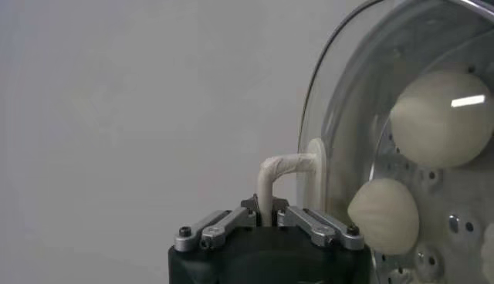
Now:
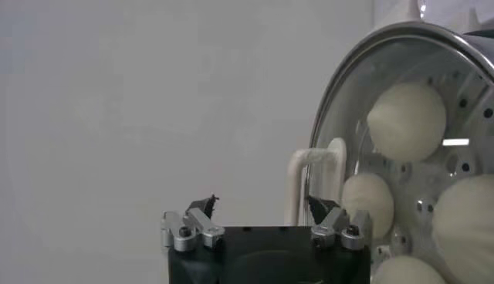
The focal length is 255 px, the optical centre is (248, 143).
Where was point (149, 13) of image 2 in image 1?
[141, 2]
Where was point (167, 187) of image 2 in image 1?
[161, 191]
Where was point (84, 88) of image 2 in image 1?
[71, 84]
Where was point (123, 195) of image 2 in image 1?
[114, 199]
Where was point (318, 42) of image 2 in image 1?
[325, 32]
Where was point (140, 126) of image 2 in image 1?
[132, 124]
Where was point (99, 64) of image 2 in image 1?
[88, 58]
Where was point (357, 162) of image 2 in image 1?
[372, 166]
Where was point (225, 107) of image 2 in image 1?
[223, 104]
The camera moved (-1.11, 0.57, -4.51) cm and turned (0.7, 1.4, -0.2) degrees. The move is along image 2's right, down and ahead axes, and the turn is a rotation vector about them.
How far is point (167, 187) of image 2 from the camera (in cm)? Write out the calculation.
Match in image 1: (161, 191)
Lens distortion: small
Without the rotation = (161, 191) rotated by (-0.7, -1.4, 0.2) degrees = (154, 194)
Shift in x = 154 - 167 = -13 px
Pixels from centre = 154 - 248 = -94 px
Depth = (focal length · move right - pixels from centre · move ahead) / shift = (255 · (-1.11) - (-94) · (-4.51)) / (-13) = (-283.05 - 423.94) / (-13) = -706.99 / (-13) = 54.4 cm
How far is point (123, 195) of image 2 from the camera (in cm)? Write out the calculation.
Match in image 1: (114, 199)
Lens distortion: small
Without the rotation = (114, 199) rotated by (-0.7, -1.4, 0.2) degrees = (105, 203)
Shift in x = 105 - 123 = -18 px
Pixels from centre = 105 - 248 = -143 px
Depth = (focal length · move right - pixels from centre · move ahead) / shift = (255 · (-1.11) - (-143) · (-4.51)) / (-18) = (-283.05 - 644.93) / (-18) = -927.98 / (-18) = 51.6 cm
